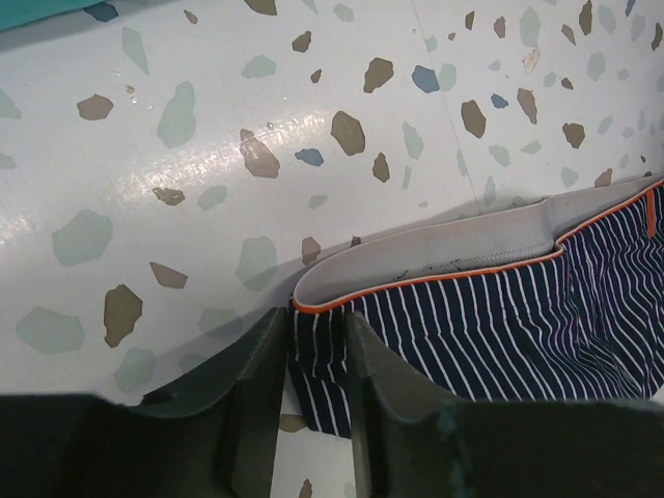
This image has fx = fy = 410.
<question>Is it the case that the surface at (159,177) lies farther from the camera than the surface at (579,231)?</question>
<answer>No</answer>
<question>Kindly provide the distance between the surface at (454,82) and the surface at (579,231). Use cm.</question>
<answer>Roughly 10.6 cm</answer>
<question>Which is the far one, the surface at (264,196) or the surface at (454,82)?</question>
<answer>The surface at (454,82)</answer>
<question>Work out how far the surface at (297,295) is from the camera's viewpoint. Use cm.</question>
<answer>Roughly 15.5 cm</answer>
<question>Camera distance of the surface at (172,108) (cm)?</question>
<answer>Roughly 14.1 cm</answer>
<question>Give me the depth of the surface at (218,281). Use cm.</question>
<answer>Roughly 14.9 cm</answer>
